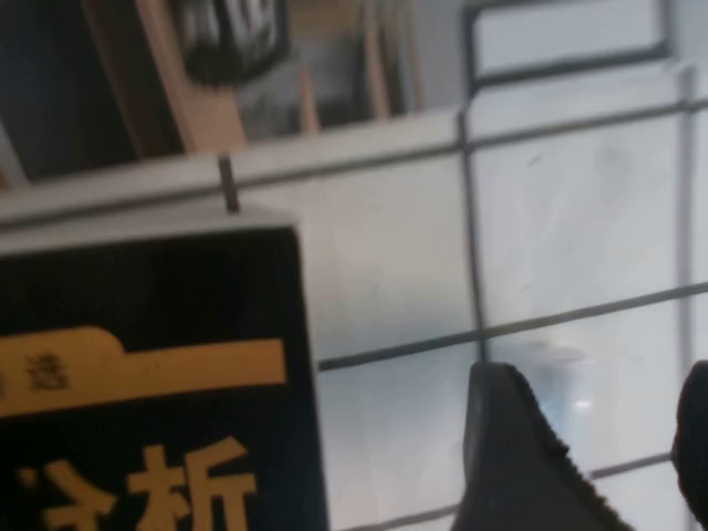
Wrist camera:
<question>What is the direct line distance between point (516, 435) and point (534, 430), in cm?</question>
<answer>approximately 0.3 cm</answer>
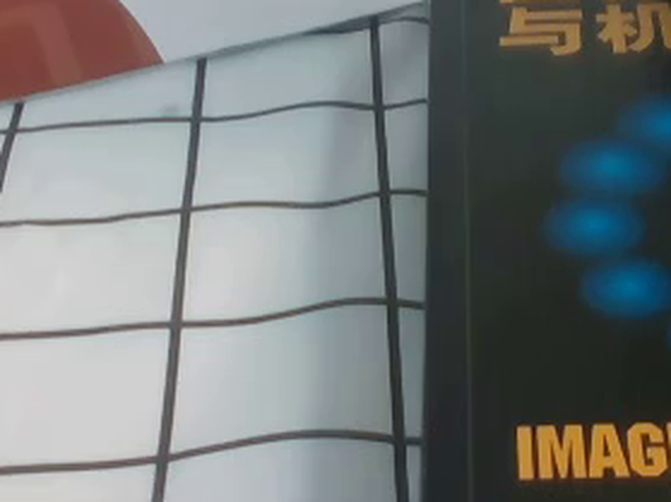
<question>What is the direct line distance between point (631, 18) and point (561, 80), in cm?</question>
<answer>approximately 2.9 cm</answer>
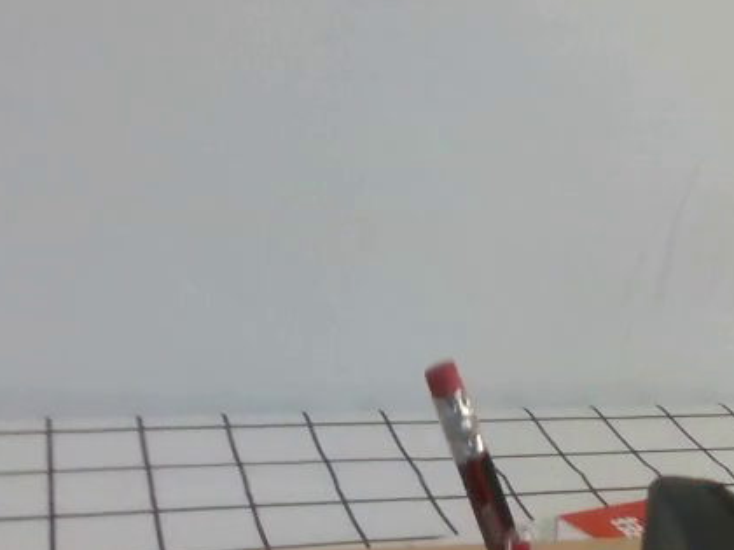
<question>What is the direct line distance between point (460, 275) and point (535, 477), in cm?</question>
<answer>approximately 12.1 cm</answer>
